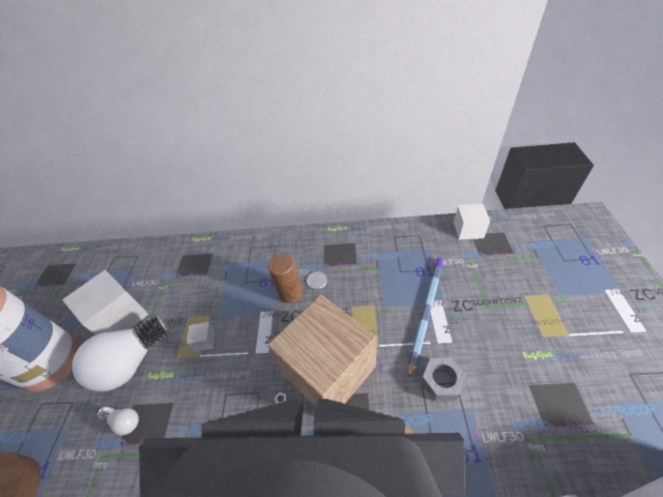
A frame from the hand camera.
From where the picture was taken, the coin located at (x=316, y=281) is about 395 millimetres away.
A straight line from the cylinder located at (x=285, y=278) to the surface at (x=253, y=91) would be 443 millimetres long.
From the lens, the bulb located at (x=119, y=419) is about 297 millimetres away.
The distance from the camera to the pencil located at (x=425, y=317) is 348 millimetres.
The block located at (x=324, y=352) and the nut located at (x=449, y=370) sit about 120 millimetres from each other.
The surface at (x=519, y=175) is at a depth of 1459 millimetres.
